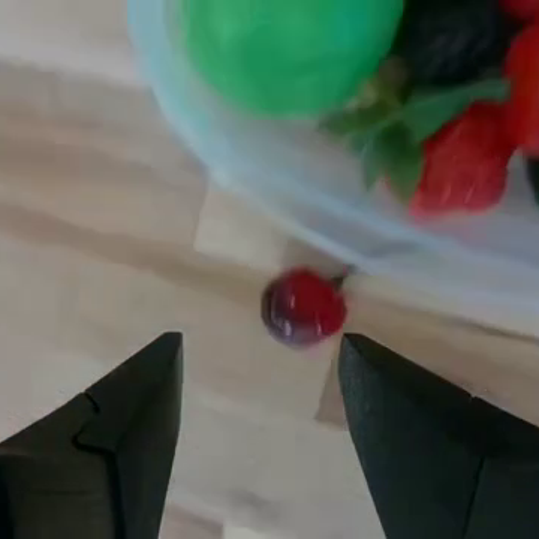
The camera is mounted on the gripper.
**Question:** In the image, which direction should the red toy strawberry at [467, 151] be nudged to increase its distance from the cherry at [304, 301], left or right?
**Answer:** right

**Question:** To make the cherry at [304, 301]'s bounding box enclose the red toy strawberry at [467, 151] as well, do you extend it on the left or right side?
**Answer:** right

**Question:** Suppose the image is mirrored top-to-bottom; is the red toy strawberry at [467, 151] then positioned lower in it than the cherry at [304, 301]?
**Answer:** yes

